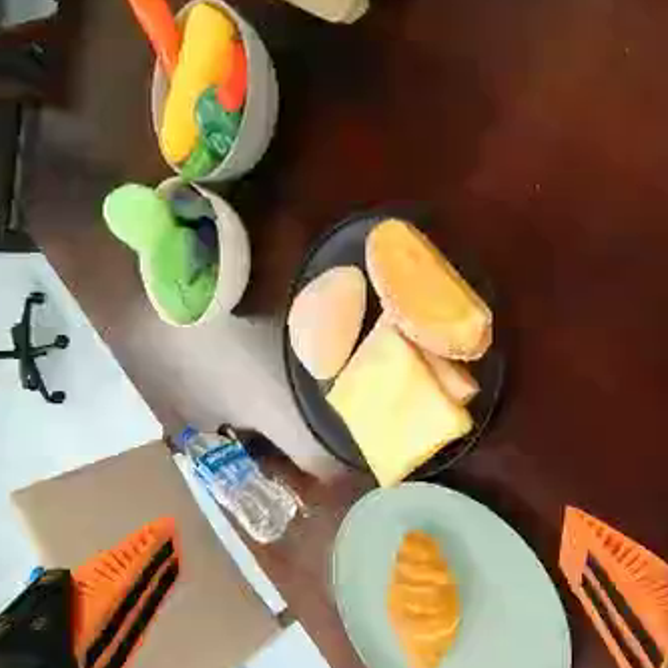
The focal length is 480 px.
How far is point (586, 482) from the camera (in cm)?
38.4
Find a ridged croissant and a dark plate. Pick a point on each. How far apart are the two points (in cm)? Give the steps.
Ridged croissant: pixel (424, 608), depth ≈ 44.6 cm
Dark plate: pixel (340, 247), depth ≈ 48.4 cm
Difference across the image ≈ 35.7 cm
Depth difference = 48.4 − 44.6 = 3.8 cm
Distance = √(difference across the image² + depth difference²) = √(35.7² + 3.8²) = 35.9 cm
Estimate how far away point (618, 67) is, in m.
0.326
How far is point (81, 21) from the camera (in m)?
0.733
